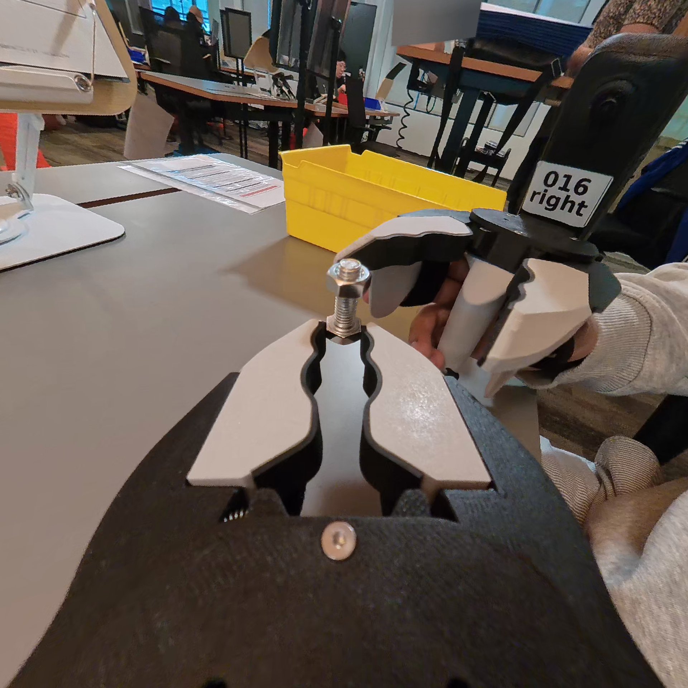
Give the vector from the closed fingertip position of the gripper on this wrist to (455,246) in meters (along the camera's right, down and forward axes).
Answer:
(0.062, -0.043, 0.012)

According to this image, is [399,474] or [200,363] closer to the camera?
[399,474]

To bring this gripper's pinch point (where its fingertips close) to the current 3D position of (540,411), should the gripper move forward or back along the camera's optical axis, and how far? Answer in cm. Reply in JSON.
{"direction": "forward", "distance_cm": 113.6}

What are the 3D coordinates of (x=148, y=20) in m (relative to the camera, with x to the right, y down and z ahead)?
(-1.735, -2.867, 2.562)

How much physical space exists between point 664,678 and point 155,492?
235 mm

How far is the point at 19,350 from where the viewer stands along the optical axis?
20.6 centimetres

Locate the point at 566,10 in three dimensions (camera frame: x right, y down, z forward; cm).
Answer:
(318.5, -476.8, 412.8)

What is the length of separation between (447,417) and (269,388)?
0.171 feet

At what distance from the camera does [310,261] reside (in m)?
0.384

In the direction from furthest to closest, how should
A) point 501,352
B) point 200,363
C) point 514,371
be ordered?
1. point 200,363
2. point 514,371
3. point 501,352

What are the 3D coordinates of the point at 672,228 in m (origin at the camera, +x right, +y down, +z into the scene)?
(1.823, -0.639, 1.602)

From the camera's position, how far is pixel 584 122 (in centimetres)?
14.5

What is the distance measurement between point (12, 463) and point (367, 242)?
219 mm

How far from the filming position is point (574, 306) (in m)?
0.107

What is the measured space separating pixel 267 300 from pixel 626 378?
13.04 inches

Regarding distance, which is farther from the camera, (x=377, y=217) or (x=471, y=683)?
(x=377, y=217)

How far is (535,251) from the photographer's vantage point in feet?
0.505

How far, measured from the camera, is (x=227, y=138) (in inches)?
165.78

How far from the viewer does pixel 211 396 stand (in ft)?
0.280

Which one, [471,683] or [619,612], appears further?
[619,612]

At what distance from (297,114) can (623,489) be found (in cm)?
127.3

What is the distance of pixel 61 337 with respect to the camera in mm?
222

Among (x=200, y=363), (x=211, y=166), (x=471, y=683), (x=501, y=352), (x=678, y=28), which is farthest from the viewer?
(x=678, y=28)

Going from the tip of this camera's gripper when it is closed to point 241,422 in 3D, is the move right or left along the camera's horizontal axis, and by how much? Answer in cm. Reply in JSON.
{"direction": "left", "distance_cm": 2.6}

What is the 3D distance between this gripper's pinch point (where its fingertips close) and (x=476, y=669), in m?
0.120

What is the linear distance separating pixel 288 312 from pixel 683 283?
1.113ft

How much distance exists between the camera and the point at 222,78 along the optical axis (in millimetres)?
3105
